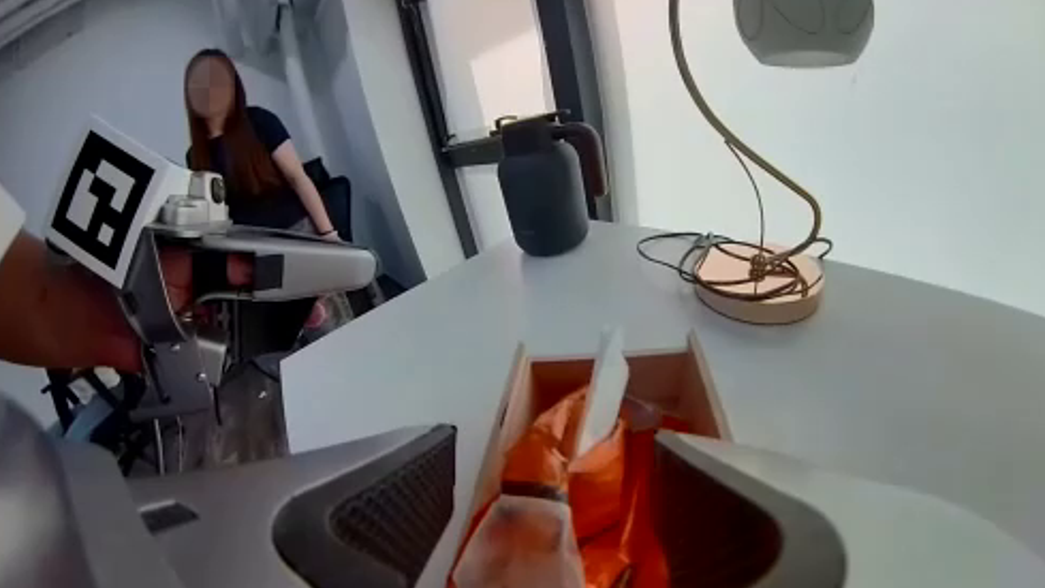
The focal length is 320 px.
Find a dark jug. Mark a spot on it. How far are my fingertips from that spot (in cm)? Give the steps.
Where the fingertips would meet: at (528, 423), depth ≈ 10.7 cm
Dark jug: at (554, 176), depth ≈ 47.0 cm
Ahead = object depth - fingertip depth = 47.0 - 10.7 = 36.3 cm
Right of the fingertips ≈ 1.7 cm
Down from the fingertips ≈ -19.8 cm
Distance = √(ahead² + right² + down²) = √(36.3² + 1.7² + (-19.8)²) = 41.4 cm
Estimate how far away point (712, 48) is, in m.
0.601
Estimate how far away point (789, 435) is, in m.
0.191
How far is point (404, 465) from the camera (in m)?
0.078
